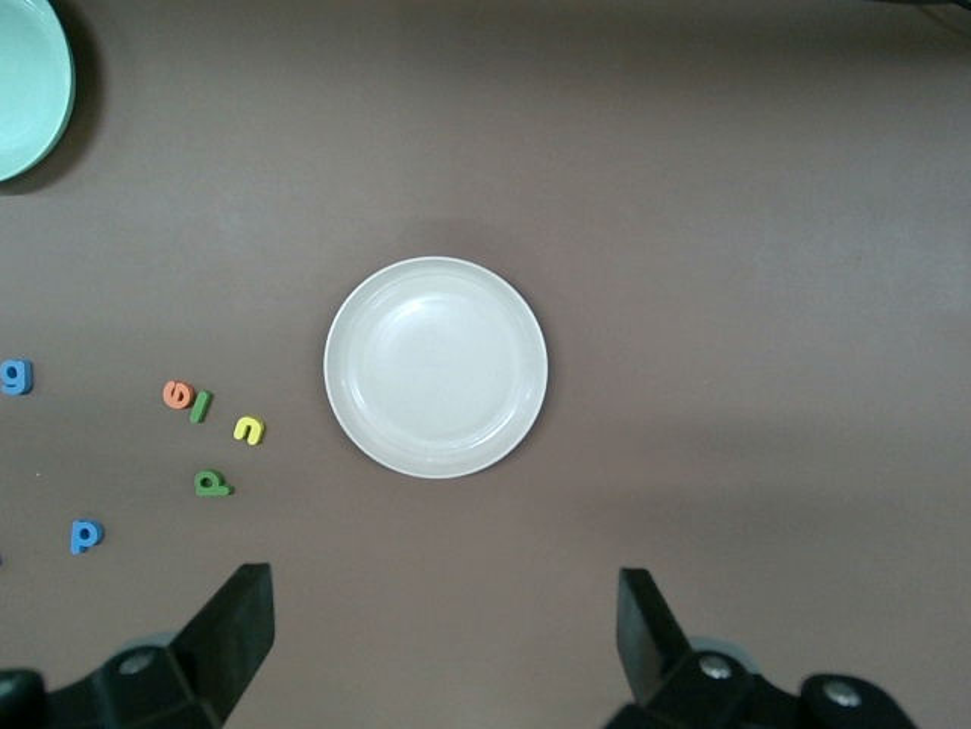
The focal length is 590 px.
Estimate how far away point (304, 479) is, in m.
0.562
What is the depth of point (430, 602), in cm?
57.0
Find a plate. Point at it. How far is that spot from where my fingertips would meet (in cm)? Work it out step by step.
Where the fingertips would meet: at (450, 580), depth: about 16.4 cm
Plate: at (436, 348), depth: about 54.0 cm
Ahead = object depth - fingertip depth = 54.0 - 16.4 = 37.6 cm
Right of the fingertips: about -3.8 cm
Down from the fingertips: about -7.7 cm
Distance = sqrt(ahead^2 + right^2 + down^2) = sqrt(37.6^2 + (-3.8)^2 + (-7.7)^2) = 38.6 cm
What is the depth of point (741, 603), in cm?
56.0
